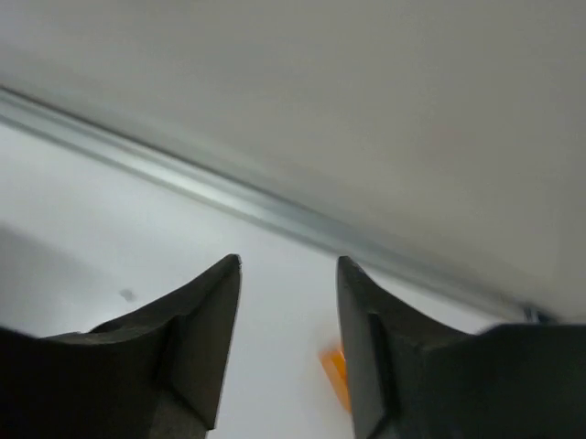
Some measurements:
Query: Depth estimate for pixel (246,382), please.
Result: 40.3 cm
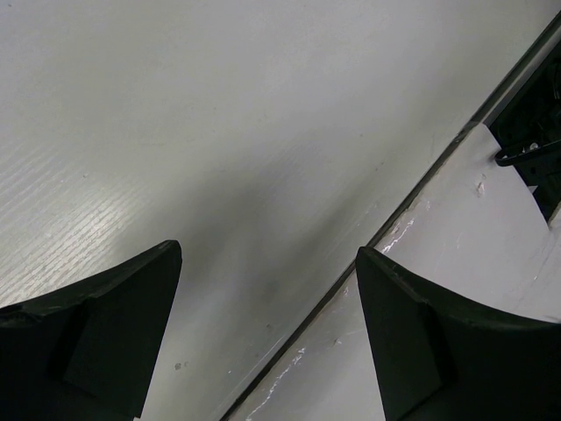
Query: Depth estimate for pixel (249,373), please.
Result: 22.5 cm
